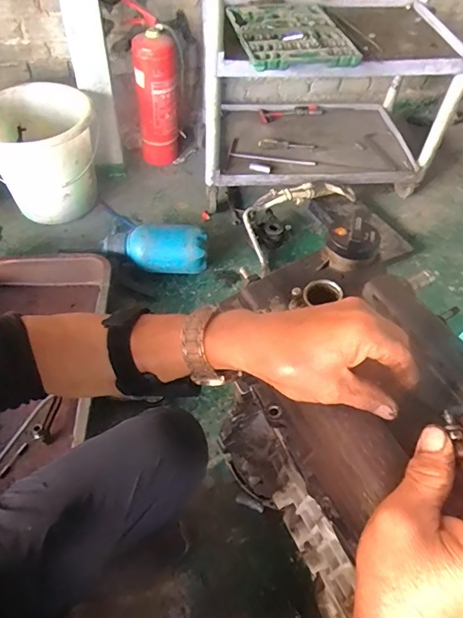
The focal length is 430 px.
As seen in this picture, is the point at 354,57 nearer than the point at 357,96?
Yes

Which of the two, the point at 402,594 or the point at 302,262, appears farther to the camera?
the point at 302,262

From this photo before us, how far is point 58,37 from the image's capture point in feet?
3.977

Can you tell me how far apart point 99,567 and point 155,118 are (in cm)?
127.6

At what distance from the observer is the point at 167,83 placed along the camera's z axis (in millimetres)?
1313

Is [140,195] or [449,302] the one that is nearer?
[449,302]

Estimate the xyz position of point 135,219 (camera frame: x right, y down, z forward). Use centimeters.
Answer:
(-30.7, -28.6, 135.5)

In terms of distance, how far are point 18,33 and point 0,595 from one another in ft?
4.613

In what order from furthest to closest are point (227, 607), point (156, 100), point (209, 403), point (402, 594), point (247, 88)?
point (247, 88), point (156, 100), point (209, 403), point (227, 607), point (402, 594)

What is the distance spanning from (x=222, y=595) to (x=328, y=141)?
1.306 metres

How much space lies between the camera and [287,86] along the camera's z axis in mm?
1570

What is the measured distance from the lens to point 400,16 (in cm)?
122.2

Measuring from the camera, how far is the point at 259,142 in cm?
137.3

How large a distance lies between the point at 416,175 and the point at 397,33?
39.5 centimetres

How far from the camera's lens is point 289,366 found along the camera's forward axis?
299 mm

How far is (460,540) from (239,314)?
188 mm

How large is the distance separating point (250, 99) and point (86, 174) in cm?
71.4

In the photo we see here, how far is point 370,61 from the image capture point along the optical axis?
1055 mm

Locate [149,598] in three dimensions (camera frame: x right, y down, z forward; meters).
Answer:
(-0.140, 0.488, 0.743)

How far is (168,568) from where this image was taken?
0.774 m

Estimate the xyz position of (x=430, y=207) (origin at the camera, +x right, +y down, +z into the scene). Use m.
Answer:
(0.625, -0.322, 1.380)

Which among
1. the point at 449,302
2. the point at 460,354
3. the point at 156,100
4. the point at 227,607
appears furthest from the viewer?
the point at 156,100

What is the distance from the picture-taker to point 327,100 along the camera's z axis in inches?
64.39
